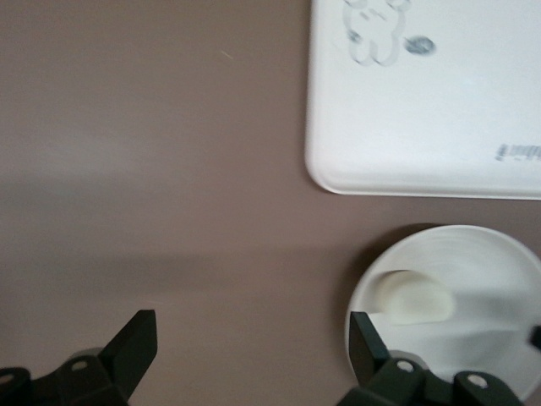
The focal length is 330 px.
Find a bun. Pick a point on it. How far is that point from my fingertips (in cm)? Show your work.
Where the fingertips would meet: pixel (252, 330), depth ≈ 16.4 cm
Bun: pixel (414, 298), depth ≈ 32.3 cm
Forward = object depth - fingertip depth = 32.3 - 16.4 = 15.9 cm
Right of the fingertips ≈ 15.1 cm
Down from the fingertips ≈ 2.8 cm
Straight-line distance = sqrt(forward^2 + right^2 + down^2) = sqrt(15.9^2 + 15.1^2 + 2.8^2) = 22.1 cm
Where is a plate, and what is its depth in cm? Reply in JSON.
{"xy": [473, 296], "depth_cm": 33.3}
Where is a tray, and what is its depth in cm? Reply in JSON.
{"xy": [423, 101], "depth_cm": 30.6}
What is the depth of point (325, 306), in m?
0.325
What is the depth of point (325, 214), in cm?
31.4
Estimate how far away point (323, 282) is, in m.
0.322
